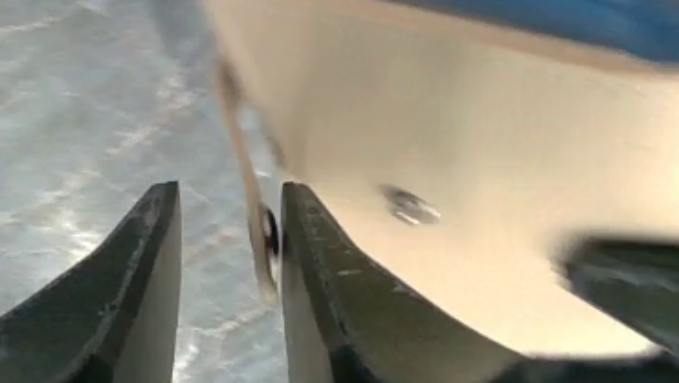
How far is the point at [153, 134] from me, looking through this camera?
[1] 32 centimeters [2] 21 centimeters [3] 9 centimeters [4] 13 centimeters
2

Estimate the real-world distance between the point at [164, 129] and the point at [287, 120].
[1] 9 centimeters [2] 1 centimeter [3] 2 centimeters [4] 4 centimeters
1

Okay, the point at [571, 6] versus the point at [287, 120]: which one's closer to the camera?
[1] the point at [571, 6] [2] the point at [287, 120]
1

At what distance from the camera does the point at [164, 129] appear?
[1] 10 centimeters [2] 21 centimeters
2

